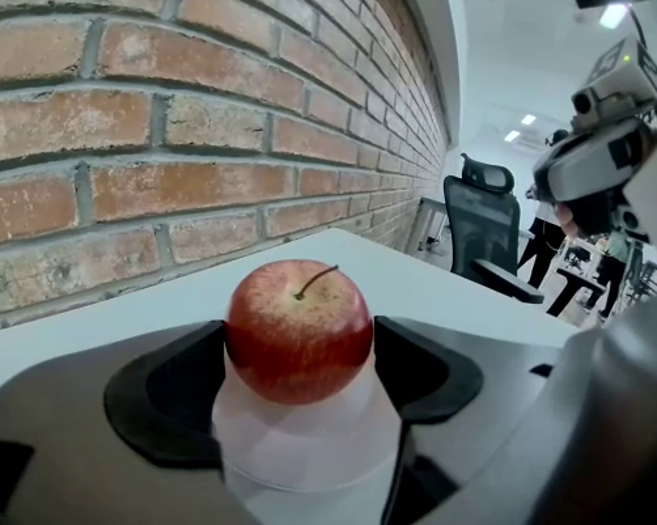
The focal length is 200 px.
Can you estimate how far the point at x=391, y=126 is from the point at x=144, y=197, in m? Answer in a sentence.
The distance from the point at x=144, y=197 to the point at x=391, y=126 is 0.59 metres.
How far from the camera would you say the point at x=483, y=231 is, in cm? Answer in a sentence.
The distance between the lens and the point at x=483, y=231 is 77 centimetres.
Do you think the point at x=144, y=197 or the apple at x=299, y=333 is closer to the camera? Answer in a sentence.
Of the point at x=144, y=197 and the apple at x=299, y=333, nearest the camera position is the apple at x=299, y=333.
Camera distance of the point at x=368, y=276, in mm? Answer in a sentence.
From the lens, the point at x=368, y=276 is about 264 millimetres away.
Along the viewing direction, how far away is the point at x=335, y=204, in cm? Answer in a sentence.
The distance from the camera to the point at x=335, y=204 is 38 centimetres.
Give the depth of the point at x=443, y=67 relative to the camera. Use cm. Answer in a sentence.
Relative to the camera, the point at x=443, y=67 sits at a depth of 58 centimetres.
